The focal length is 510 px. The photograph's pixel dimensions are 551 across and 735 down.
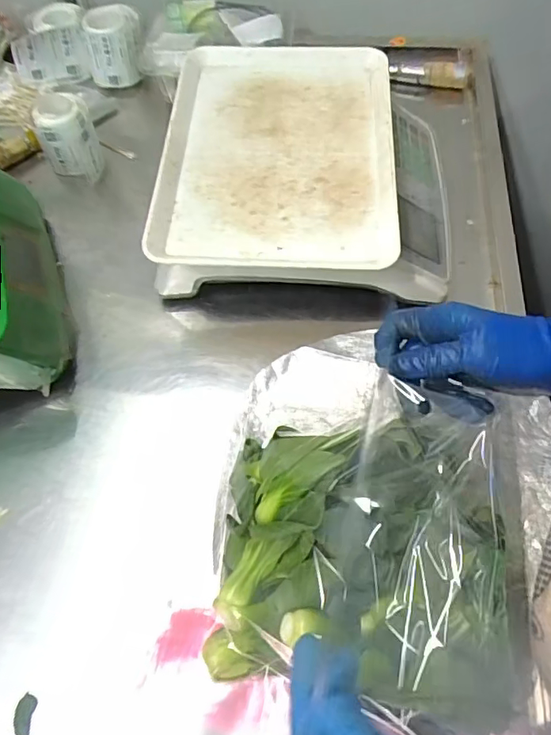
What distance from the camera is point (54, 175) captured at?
0.563 m

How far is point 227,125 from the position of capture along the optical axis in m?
0.499

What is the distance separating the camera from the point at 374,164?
0.459 m

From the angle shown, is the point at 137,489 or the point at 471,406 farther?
the point at 137,489

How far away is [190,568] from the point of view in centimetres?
39.2

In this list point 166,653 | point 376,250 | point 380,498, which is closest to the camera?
point 380,498

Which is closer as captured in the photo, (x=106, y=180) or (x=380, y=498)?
(x=380, y=498)

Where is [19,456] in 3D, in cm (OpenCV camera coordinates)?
(-22.2, 7.7, 43.9)

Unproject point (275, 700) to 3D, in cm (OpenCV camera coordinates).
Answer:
(0.0, 22.9, 34.8)

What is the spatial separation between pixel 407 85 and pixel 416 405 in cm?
49.9

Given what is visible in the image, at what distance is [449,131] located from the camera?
58.3 centimetres

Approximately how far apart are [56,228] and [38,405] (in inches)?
8.09

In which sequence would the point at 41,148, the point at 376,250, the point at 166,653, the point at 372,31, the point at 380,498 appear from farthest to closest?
1. the point at 372,31
2. the point at 41,148
3. the point at 376,250
4. the point at 166,653
5. the point at 380,498

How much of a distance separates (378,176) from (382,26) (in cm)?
40.3

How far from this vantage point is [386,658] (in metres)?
0.264

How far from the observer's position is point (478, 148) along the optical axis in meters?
0.586

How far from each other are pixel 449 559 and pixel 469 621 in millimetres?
31

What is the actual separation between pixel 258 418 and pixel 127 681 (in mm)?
216

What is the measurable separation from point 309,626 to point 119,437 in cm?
23.9

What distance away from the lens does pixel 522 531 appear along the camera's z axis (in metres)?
0.385

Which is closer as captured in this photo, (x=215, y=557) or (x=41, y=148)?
(x=215, y=557)

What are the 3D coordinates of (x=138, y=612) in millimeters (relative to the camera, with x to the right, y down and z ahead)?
(-103, 184, 380)

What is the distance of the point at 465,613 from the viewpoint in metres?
0.260
